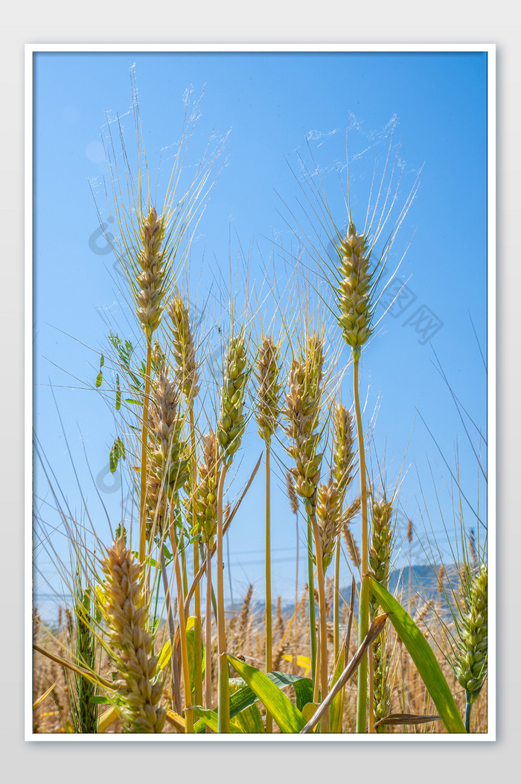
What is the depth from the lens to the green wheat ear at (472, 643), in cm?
79.2
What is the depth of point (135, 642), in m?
0.691
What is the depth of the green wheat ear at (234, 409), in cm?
74.5
